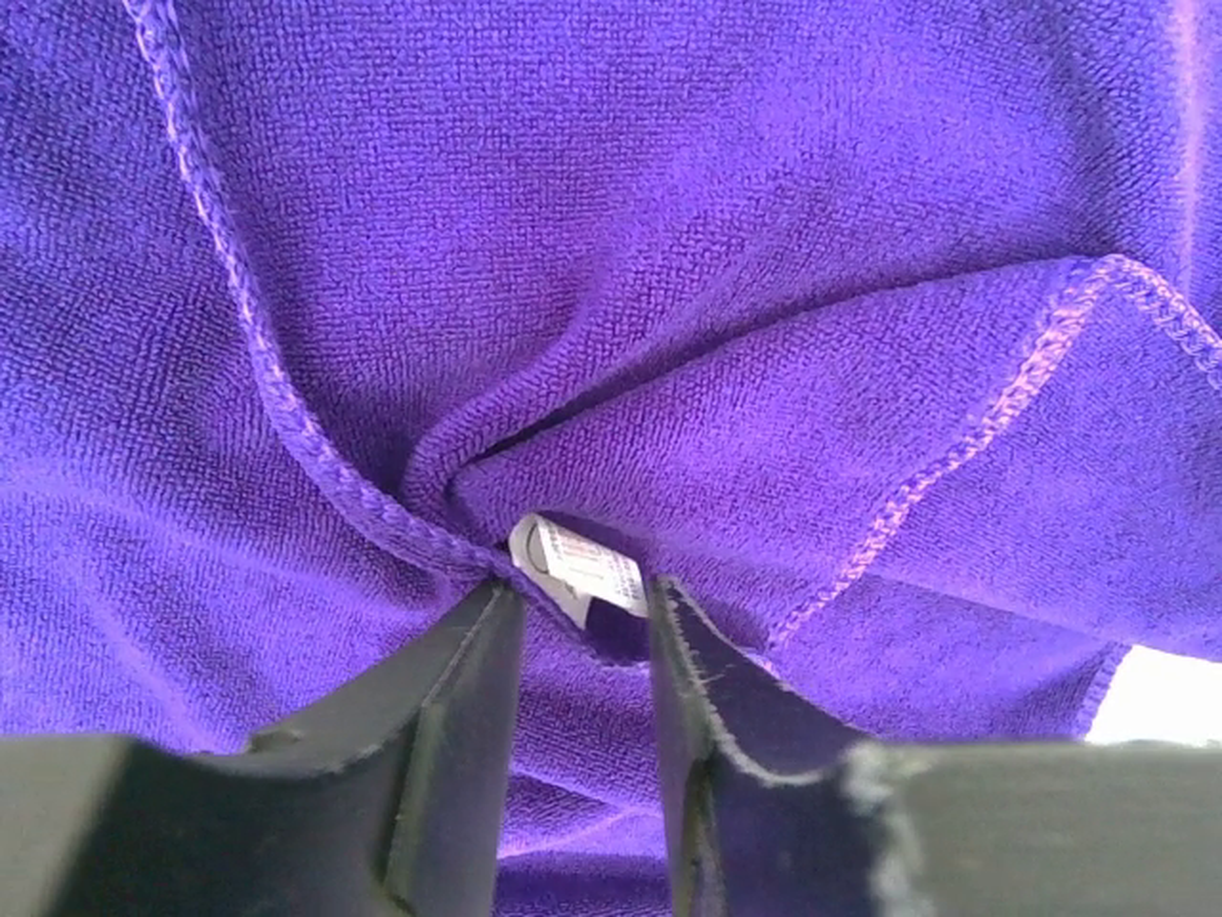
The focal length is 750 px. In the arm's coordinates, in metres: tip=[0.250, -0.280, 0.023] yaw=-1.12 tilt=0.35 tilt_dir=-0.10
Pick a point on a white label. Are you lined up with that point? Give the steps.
White label: at (583, 564)
Where the gripper would land: (582, 587)
Error right in the picture: about 0.000 m
Error up in the picture: about 0.013 m
Picture right, in the arm's axes = (cos(yaw), sin(yaw)) = (cos(-1.12), sin(-1.12)) = (0.436, -0.900)
Picture up, in the arm's axes = (-sin(yaw), cos(yaw)) = (0.900, 0.436)
Move = error right * picture right + error up * picture up = 0.000 * (0.436, -0.900) + 0.013 * (0.900, 0.436) = (0.012, 0.006) m
Goal = tip + move = (0.250, -0.280) + (0.012, 0.006) = (0.262, -0.274) m
Distance to move = sqrt(0.012^2 + 0.006^2) = 0.013 m
Lined up (within 0.02 m)? 0.013 < 0.02, so yes
